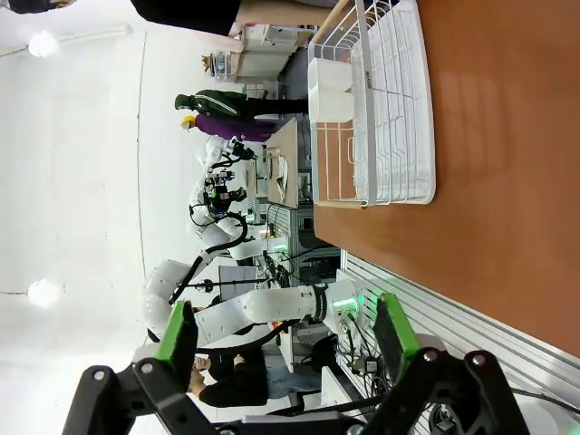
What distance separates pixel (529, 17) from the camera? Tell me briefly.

It's about 1.0 feet away.

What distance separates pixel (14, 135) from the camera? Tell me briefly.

It's about 14.4 feet away.

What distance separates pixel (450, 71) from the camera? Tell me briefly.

It's about 1.6 feet away.

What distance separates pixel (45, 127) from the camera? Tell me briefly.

It's about 15.2 feet away.

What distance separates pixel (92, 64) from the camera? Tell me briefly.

It's about 15.9 feet away.

